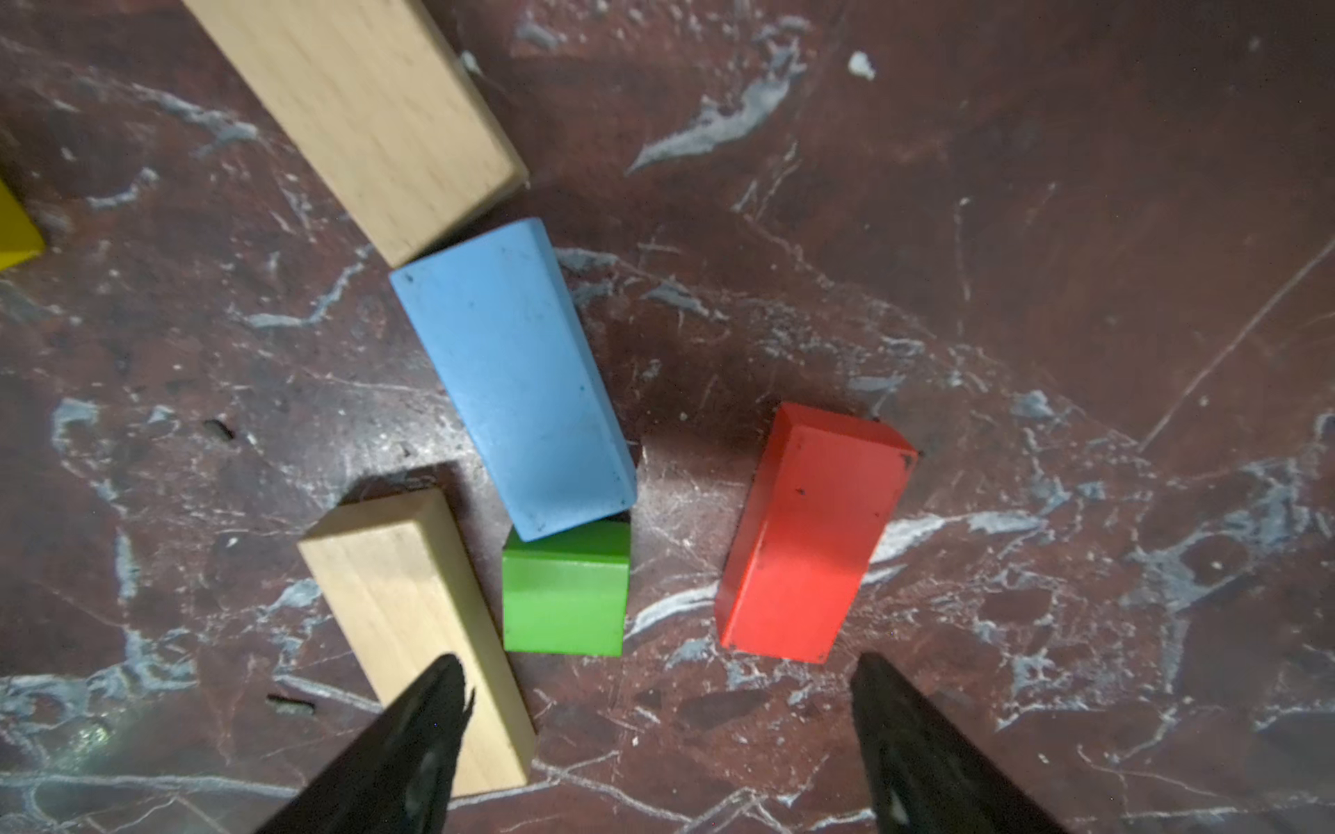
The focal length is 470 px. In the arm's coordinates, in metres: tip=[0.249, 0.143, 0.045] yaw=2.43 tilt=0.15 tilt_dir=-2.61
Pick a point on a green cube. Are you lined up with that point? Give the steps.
Green cube: at (563, 593)
Going straight down, the gripper lands at: (654, 558)
Error right in the picture ≈ -0.023 m
Error up in the picture ≈ 0.002 m
Picture right, in the arm's axes = (cos(yaw), sin(yaw)) = (cos(2.43), sin(2.43)) = (-0.757, 0.653)
Picture up, in the arm's axes = (-sin(yaw), cos(yaw)) = (-0.653, -0.757)
Move = error right × picture right + error up × picture up = -0.023 × (-0.757, 0.653) + 0.002 × (-0.653, -0.757) = (0.016, -0.017) m
New position = tip + move = (0.249, 0.143) + (0.016, -0.017) = (0.265, 0.126) m
Length of the move = √(0.016² + (-0.017)²) = 0.023 m
Lined up (within 0.02 m)? 0.023 ≥ 0.02, so no
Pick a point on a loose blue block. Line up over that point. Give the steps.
Loose blue block: at (513, 382)
Going straight down, the gripper lands at: (654, 558)
Error right in the picture ≈ -0.029 m
Error up in the picture ≈ 0.053 m
Picture right, in the arm's axes = (cos(yaw), sin(yaw)) = (cos(2.43), sin(2.43)) = (-0.757, 0.653)
Picture up, in the arm's axes = (-sin(yaw), cos(yaw)) = (-0.653, -0.757)
Move = error right × picture right + error up × picture up = -0.029 × (-0.757, 0.653) + 0.053 × (-0.653, -0.757) = (-0.013, -0.059) m
New position = tip + move = (0.249, 0.143) + (-0.013, -0.059) = (0.236, 0.084) m
Length of the move = √((-0.013)² + (-0.059)²) = 0.060 m
Lined up before moving (within 0.02 m)? 0.060 ≥ 0.02, so no
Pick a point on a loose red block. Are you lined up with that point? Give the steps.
Loose red block: at (808, 534)
Going straight down, the gripper lands at: (654, 558)
Error right in the picture ≈ 0.036 m
Error up in the picture ≈ 0.016 m
Picture right, in the arm's axes = (cos(yaw), sin(yaw)) = (cos(2.43), sin(2.43)) = (-0.757, 0.653)
Picture up, in the arm's axes = (-sin(yaw), cos(yaw)) = (-0.653, -0.757)
Move = error right × picture right + error up × picture up = 0.036 × (-0.757, 0.653) + 0.016 × (-0.653, -0.757) = (-0.038, 0.011) m
New position = tip + move = (0.249, 0.143) + (-0.038, 0.011) = (0.211, 0.154) m
Length of the move = √((-0.038)² + 0.011²) = 0.040 m
Lined up (within 0.02 m)? 0.040 ≥ 0.02, so no
